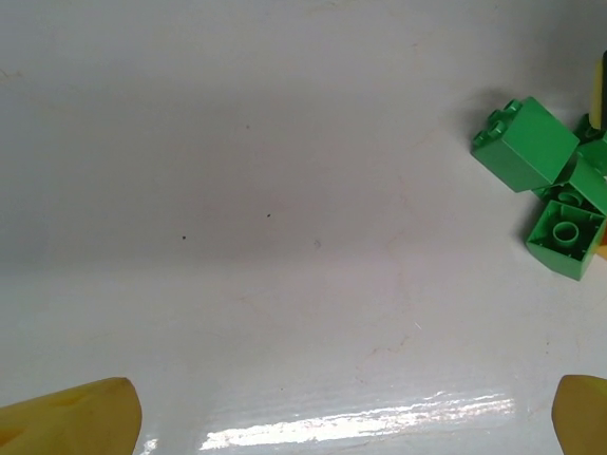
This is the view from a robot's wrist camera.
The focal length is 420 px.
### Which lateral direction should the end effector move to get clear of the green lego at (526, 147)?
left

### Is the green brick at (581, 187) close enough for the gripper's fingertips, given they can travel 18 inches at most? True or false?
true

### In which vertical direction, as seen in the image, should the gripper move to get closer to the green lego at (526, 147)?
up

